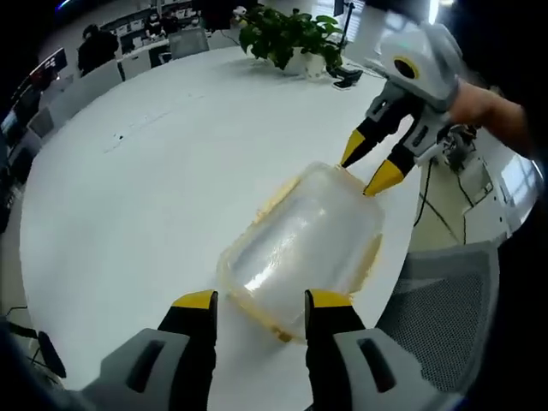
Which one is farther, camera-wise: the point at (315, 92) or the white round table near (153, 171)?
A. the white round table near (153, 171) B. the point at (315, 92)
B
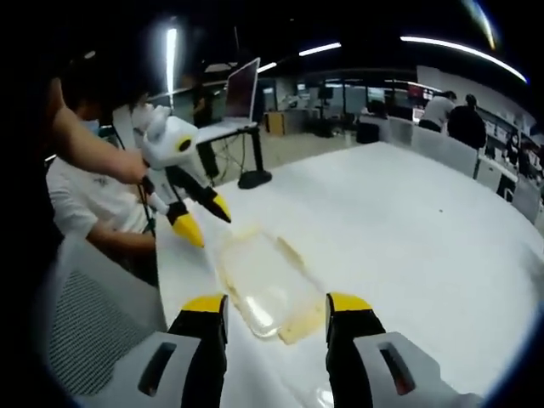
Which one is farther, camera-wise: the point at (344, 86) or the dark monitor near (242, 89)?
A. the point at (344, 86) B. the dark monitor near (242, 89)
A
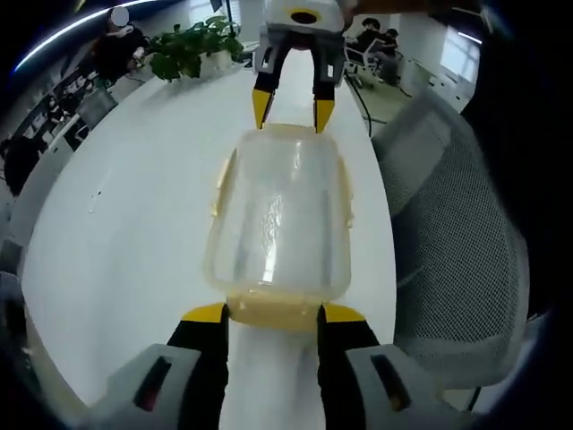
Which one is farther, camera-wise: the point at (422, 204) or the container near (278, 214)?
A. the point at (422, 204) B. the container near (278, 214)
A
